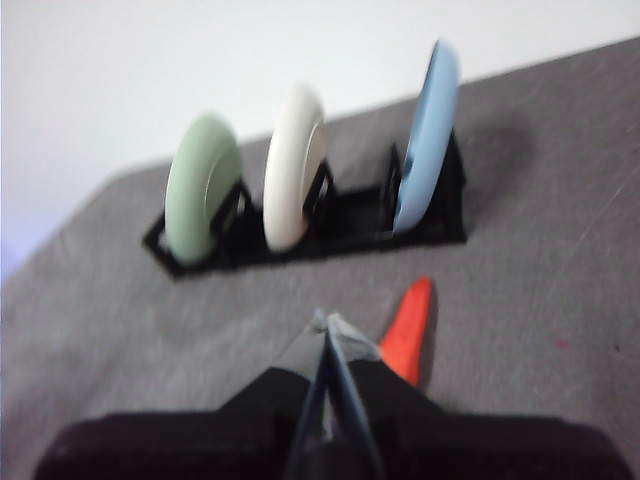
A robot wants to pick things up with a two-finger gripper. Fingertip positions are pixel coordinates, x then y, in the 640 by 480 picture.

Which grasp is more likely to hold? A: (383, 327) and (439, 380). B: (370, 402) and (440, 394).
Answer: A

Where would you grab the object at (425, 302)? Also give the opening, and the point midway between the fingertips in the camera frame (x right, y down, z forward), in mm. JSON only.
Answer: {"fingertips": [[387, 327], [439, 328]], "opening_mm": 49, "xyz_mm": [76, 81, 407]}

